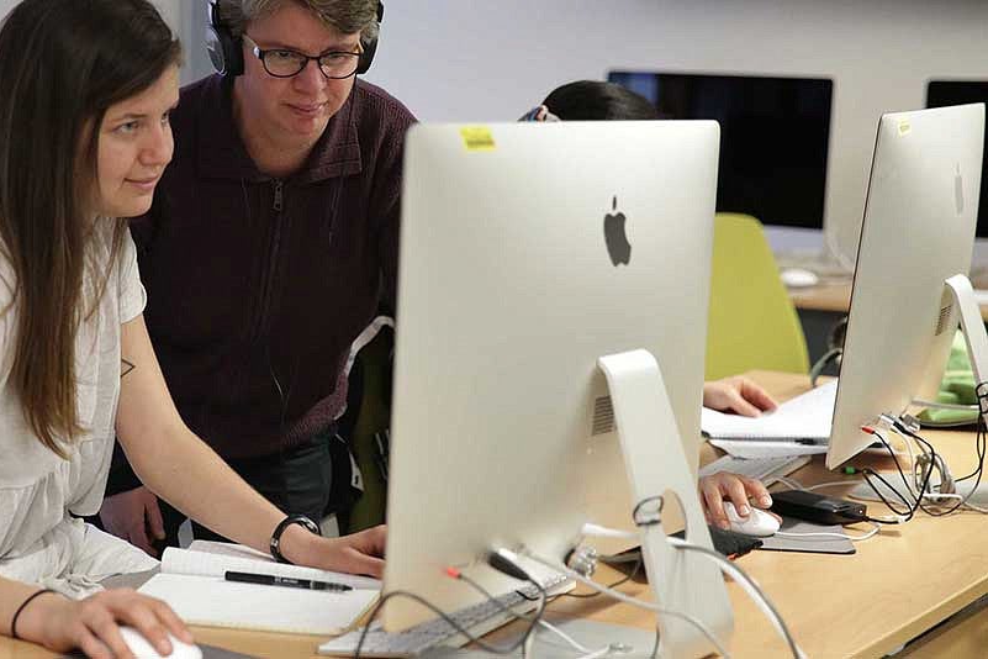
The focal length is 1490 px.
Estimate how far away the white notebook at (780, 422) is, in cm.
222.9
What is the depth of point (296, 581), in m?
1.461
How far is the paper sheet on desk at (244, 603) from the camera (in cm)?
141.8
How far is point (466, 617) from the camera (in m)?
1.312
